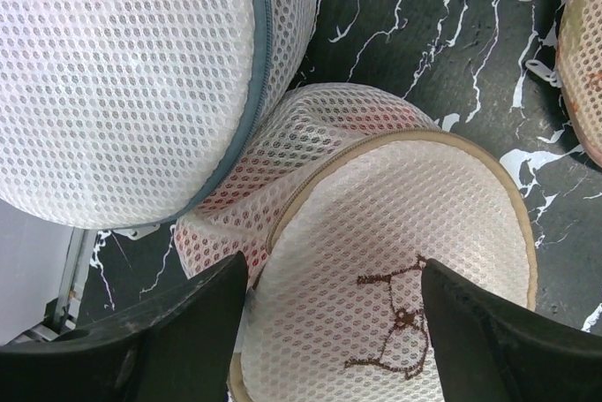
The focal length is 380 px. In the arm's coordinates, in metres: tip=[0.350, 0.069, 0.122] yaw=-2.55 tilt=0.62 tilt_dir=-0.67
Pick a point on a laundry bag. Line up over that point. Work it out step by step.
Laundry bag: at (127, 88)
Where the gripper would land: (332, 263)
Gap right in the image ≈ -0.071 m
Gap up in the image ≈ 0.066 m
Image right, in the arm's axes = (cos(yaw), sin(yaw)) = (cos(-2.55), sin(-2.55)) = (-0.830, -0.558)
Image up, in the arm's axes = (-sin(yaw), cos(yaw)) = (0.558, -0.830)
Move = gap right · image right + gap up · image up = -0.071 · (-0.830, -0.558) + 0.066 · (0.558, -0.830) = (0.096, -0.015) m
New position = tip + move = (0.350, 0.069) + (0.096, -0.015) = (0.446, 0.054) m
Distance to move = √(0.096² + (-0.015)²) = 0.097 m
Lined up before the move (within 0.02 m)? 0.097 ≥ 0.02, so no
